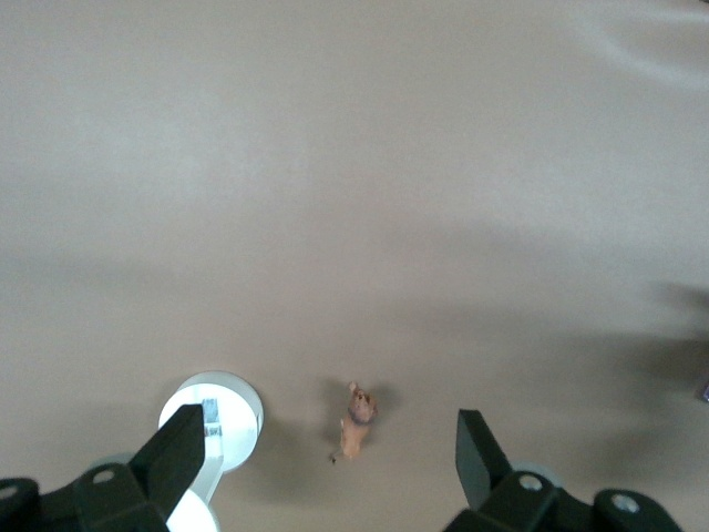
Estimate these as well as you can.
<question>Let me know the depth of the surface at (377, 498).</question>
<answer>approximately 56.5 centimeters</answer>
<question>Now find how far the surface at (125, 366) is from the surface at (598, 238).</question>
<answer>approximately 59.9 centimeters</answer>
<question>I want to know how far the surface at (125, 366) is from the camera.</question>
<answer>approximately 52.4 centimeters</answer>
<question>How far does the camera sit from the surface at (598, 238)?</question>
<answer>approximately 51.8 centimeters</answer>
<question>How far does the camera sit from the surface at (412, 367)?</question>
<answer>approximately 53.7 centimeters</answer>
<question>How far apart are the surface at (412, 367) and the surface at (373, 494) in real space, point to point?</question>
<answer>approximately 18.3 centimeters</answer>
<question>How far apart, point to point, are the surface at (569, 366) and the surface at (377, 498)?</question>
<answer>approximately 30.4 centimeters</answer>
